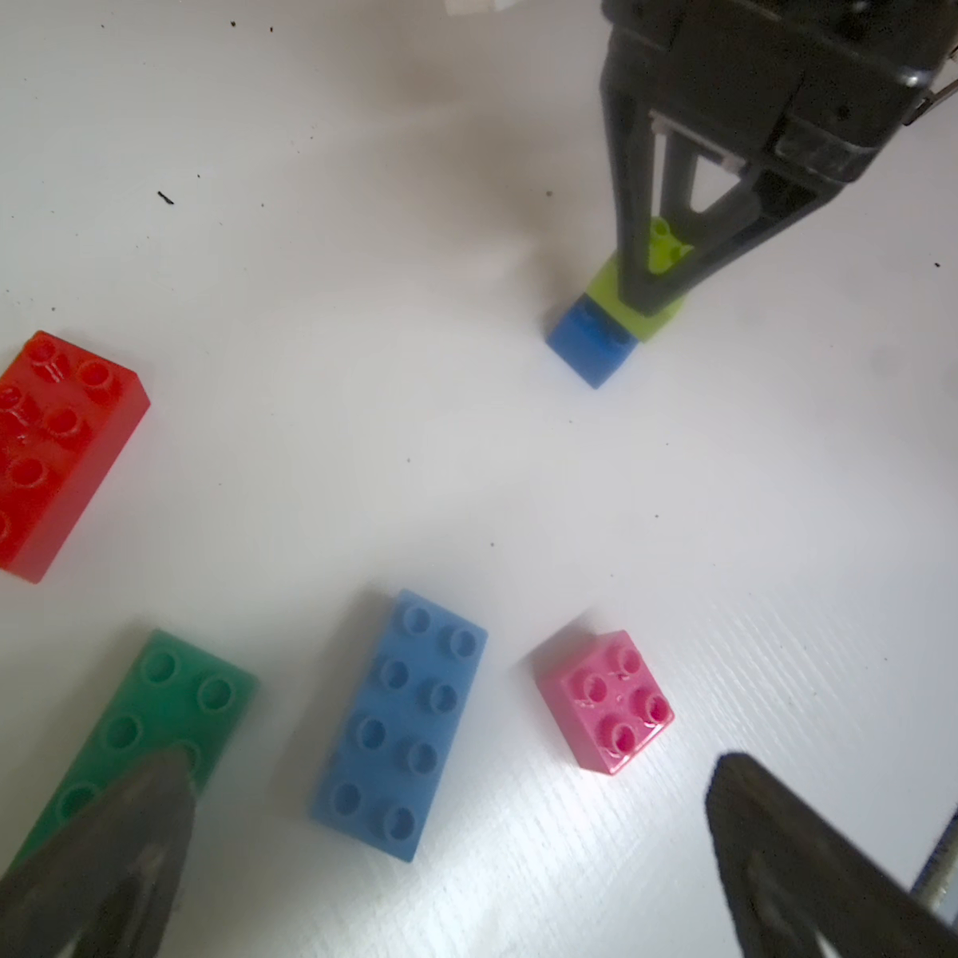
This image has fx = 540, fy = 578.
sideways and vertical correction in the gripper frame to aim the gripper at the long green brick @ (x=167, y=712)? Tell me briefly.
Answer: You'd move 7.4 centimetres to the left and 2.6 centimetres down.
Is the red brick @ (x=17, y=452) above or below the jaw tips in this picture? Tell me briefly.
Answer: The red brick @ (x=17, y=452) appears above the jaw tips in the picture.
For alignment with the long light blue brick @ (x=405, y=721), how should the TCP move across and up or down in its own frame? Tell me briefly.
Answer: Move 1.3 centimetres to the left and 4.1 centimetres down.
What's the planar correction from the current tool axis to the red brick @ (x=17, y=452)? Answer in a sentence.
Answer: Move the gripper 12.3 centimetres to the left and 2.5 centimetres up.
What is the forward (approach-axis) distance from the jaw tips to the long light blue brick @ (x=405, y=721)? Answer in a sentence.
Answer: The forward distance from the fingertips along the approach axis to the long light blue brick @ (x=405, y=721) is 4.6 centimetres.
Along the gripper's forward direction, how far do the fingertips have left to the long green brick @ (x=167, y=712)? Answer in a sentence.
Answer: Ignoring sideways offset, the long green brick @ (x=167, y=712) is ahead of the fingertips along the approach axis by 3.6 centimetres.
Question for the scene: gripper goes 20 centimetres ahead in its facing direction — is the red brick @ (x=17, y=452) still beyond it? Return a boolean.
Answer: false
